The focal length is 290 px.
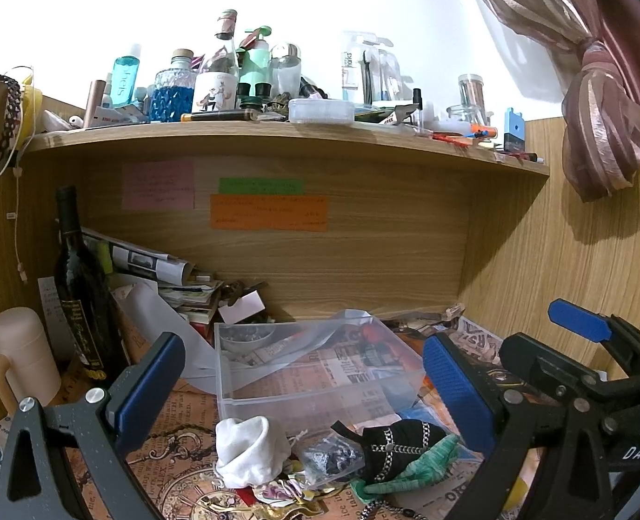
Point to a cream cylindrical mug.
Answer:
[25,357]

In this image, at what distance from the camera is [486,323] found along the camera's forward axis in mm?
494

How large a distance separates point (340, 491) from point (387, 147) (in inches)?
14.06

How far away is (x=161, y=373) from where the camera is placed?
0.080m

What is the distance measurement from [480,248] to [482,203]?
90 mm

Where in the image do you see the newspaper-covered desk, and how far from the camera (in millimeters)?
[192, 423], 280 millimeters

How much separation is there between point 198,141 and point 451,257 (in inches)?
20.72

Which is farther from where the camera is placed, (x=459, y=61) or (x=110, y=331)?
(x=459, y=61)

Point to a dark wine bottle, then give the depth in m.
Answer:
(78, 288), 0.237 m

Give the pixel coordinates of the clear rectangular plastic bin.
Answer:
(313, 371)

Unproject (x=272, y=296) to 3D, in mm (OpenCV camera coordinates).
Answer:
(-87, 68, 523)

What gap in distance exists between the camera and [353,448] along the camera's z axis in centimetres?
22.2

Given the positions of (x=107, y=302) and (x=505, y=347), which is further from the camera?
(x=107, y=302)

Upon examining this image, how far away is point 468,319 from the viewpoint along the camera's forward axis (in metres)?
0.553

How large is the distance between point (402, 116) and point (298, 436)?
1.168 feet

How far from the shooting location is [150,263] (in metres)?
0.340

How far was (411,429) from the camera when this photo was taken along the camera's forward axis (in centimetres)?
22.9

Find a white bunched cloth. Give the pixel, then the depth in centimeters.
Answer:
(250, 451), 18.8 centimeters

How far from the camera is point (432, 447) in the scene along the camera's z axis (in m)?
0.202

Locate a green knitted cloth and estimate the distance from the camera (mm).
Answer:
(415, 462), 193 mm

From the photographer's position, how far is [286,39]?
417mm

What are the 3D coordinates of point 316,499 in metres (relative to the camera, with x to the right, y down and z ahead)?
(0.001, 0.219, 0.193)

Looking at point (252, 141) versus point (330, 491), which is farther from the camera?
point (252, 141)
